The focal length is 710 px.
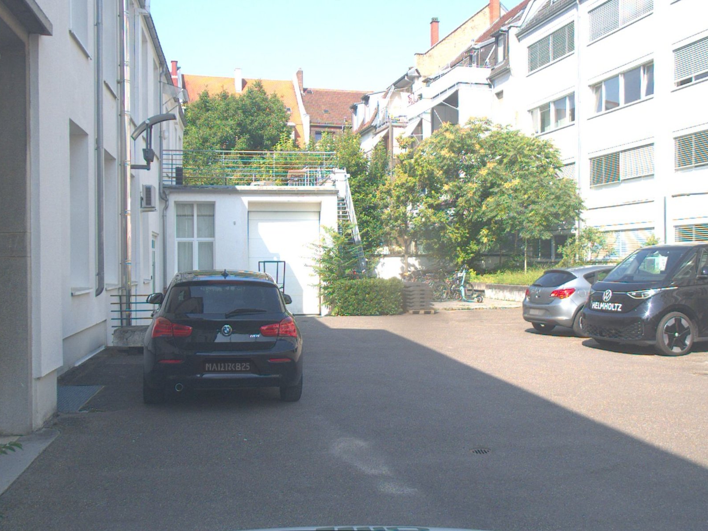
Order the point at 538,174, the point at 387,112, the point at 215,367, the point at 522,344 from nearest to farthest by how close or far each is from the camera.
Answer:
1. the point at 215,367
2. the point at 522,344
3. the point at 538,174
4. the point at 387,112

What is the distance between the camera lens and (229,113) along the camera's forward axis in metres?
53.5

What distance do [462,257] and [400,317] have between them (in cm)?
1144

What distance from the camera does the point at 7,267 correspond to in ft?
20.2

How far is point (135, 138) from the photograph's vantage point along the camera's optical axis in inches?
592

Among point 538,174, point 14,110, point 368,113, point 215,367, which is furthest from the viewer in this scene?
point 368,113

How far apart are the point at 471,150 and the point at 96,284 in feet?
74.2

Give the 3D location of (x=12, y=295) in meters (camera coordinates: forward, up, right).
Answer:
(6.18, -0.25, -2.99)

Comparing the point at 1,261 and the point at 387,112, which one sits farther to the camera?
the point at 387,112

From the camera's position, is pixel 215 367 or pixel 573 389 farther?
pixel 573 389

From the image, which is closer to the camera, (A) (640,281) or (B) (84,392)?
(B) (84,392)

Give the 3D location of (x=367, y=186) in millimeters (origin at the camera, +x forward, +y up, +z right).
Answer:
(35124, 3704, 667)

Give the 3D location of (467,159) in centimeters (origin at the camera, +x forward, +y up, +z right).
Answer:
(3121, 441, 494)

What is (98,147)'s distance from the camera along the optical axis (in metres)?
11.9

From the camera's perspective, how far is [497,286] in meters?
28.3

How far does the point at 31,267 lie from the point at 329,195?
697 inches

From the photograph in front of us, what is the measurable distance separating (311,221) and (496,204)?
345 inches

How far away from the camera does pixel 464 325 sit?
18.7 metres

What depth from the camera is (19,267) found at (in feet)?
20.2

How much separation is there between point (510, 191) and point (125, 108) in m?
19.0

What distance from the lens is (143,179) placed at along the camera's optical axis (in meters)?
18.3

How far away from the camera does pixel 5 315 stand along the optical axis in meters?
6.13

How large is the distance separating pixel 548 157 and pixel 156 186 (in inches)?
689
